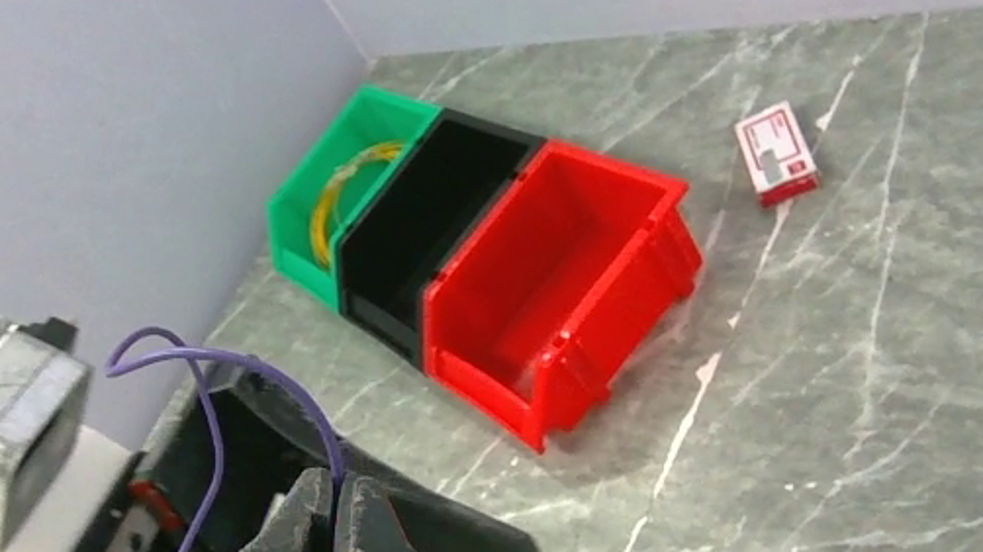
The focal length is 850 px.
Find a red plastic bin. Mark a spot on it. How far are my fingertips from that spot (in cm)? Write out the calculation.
Where the fingertips would meet: at (344, 496), depth ≈ 14.9 cm
Red plastic bin: at (566, 275), depth ≈ 61.6 cm
Ahead = object depth - fingertip depth = 61.6 - 14.9 = 46.7 cm
Right of the fingertips ≈ 14.3 cm
Down from the fingertips ≈ -10.2 cm
Straight-line distance = sqrt(ahead^2 + right^2 + down^2) = sqrt(46.7^2 + 14.3^2 + (-10.2)^2) = 49.9 cm
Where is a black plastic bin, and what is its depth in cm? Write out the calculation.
Position in the image: (463, 163)
Edge pixels: (367, 330), (481, 120)
Apparent size = sqrt((481 - 367)^2 + (330 - 120)^2) = 239 px
Physical size ≈ 18.1 cm
Depth = focal length * physical size / apparent size = 850 * 18.1 / 239 = 64.4 cm
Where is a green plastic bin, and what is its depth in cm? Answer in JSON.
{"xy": [382, 118], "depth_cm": 74.9}
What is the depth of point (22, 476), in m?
0.205
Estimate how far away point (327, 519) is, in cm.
11.9
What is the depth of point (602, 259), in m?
0.605
